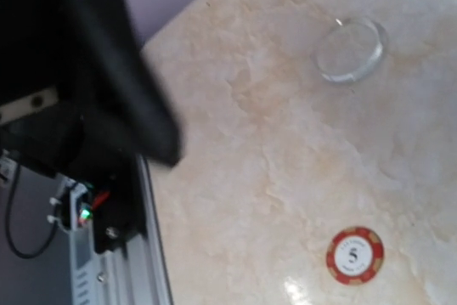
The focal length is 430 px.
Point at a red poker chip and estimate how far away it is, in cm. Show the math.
Position in the image: (354, 257)
Edge pixels: (355, 227), (355, 285)
Apparent size = 285 − 227 = 58 px
Real size ≈ 3.9 cm
Depth = focal length × real size ÷ apparent size = 430 × 3.9 ÷ 58 = 28.9 cm
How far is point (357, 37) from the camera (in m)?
0.356
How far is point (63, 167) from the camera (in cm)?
42.8
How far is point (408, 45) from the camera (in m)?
0.321
